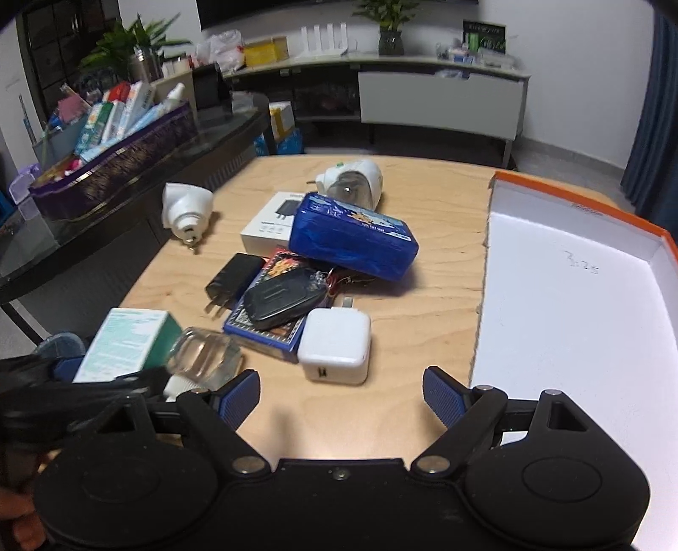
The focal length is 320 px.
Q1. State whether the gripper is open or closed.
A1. Open

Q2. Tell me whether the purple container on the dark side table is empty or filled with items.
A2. Filled with items

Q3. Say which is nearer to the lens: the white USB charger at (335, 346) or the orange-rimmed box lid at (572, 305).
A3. white USB charger

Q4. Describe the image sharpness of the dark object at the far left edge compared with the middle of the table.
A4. Blurrier than the table's middle

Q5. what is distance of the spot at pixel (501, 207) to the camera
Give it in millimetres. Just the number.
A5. 295

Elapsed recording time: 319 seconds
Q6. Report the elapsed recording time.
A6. The elapsed recording time is 319 seconds.

